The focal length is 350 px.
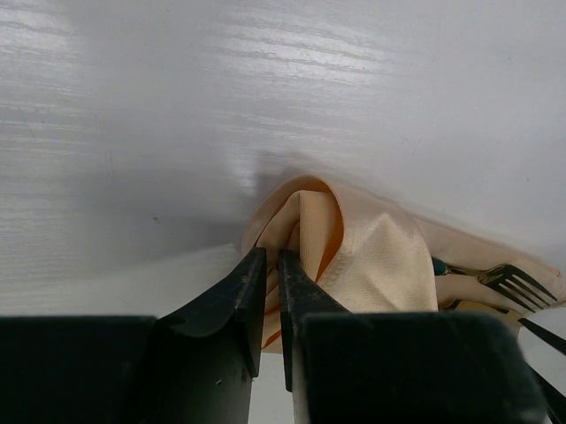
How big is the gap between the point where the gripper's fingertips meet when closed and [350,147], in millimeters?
60

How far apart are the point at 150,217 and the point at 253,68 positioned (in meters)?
0.070

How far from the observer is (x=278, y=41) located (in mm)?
127

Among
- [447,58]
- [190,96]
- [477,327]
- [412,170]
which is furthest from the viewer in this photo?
[412,170]

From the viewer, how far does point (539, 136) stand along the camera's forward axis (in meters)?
0.203

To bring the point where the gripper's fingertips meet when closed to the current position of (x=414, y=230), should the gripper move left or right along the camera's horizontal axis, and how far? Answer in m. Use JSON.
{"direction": "right", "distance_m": 0.071}

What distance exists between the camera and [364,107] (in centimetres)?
15.2

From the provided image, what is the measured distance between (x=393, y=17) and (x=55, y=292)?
17.6cm

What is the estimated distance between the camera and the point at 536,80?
0.601 feet

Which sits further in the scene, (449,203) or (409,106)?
(449,203)

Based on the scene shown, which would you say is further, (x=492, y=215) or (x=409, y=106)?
(x=492, y=215)

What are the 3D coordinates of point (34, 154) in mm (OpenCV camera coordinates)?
(-84, -21, 114)

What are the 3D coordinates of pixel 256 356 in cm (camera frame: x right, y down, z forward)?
(-1.0, 5.0, 12.4)

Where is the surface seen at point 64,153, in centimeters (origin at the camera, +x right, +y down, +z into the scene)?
(-7.6, -2.2, 11.7)

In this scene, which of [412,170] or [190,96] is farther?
[412,170]

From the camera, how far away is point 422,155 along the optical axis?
0.176m

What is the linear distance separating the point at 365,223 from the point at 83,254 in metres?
0.116

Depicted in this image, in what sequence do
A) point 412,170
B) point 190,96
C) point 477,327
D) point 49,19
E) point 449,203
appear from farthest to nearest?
point 449,203
point 412,170
point 190,96
point 49,19
point 477,327

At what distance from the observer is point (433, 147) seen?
0.579 ft

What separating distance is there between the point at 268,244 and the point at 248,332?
47mm

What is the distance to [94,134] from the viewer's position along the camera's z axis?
118 millimetres

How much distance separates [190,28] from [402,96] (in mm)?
95

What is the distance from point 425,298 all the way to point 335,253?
7.0cm

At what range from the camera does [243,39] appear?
4.83 inches

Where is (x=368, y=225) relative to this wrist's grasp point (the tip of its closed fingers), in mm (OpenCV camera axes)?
(42, -12, 2)

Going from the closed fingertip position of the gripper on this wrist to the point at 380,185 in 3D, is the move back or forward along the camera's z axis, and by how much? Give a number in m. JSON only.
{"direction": "forward", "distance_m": 0.025}

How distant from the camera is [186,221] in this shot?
0.145 m
